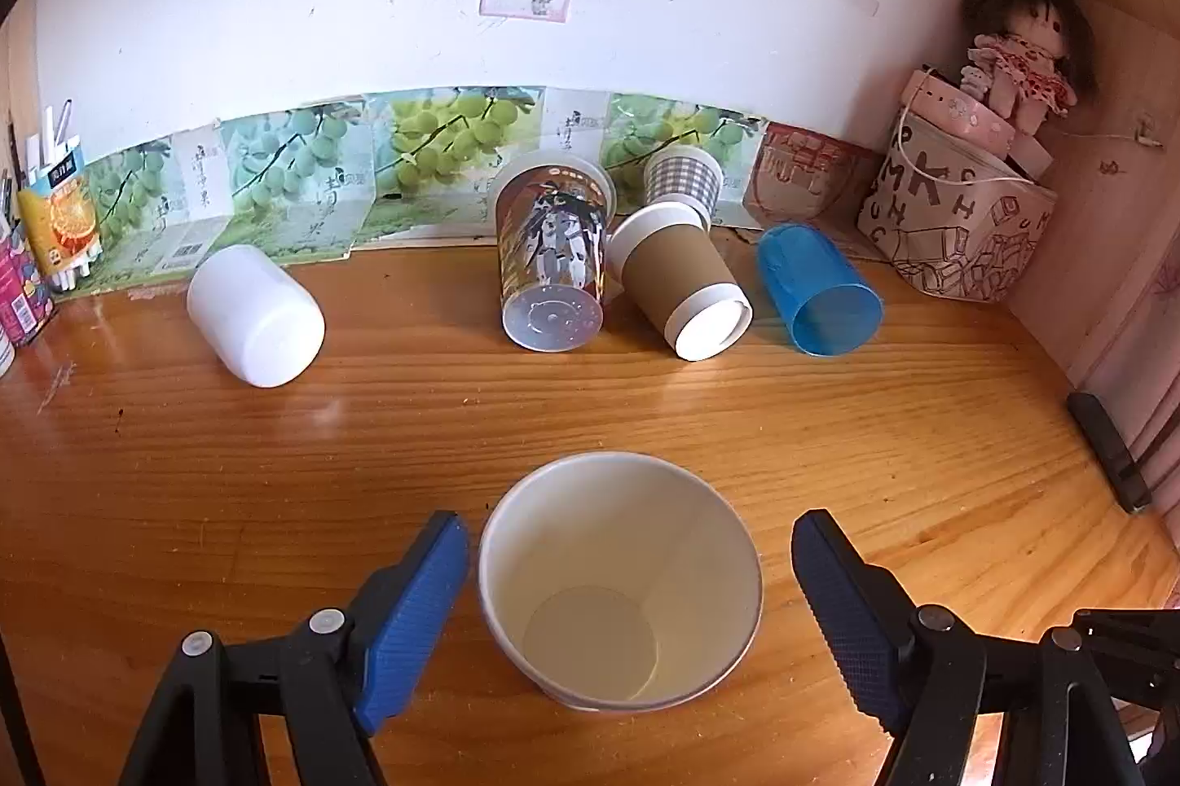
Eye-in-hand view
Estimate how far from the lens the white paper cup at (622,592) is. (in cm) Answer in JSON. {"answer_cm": 18.3}
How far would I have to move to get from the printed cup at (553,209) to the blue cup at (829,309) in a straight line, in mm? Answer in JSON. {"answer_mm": 206}
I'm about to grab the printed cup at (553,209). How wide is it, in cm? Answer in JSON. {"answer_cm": 5.8}
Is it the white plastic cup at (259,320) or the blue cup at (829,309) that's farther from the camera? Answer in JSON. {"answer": "blue cup"}
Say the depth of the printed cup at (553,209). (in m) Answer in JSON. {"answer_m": 0.271}
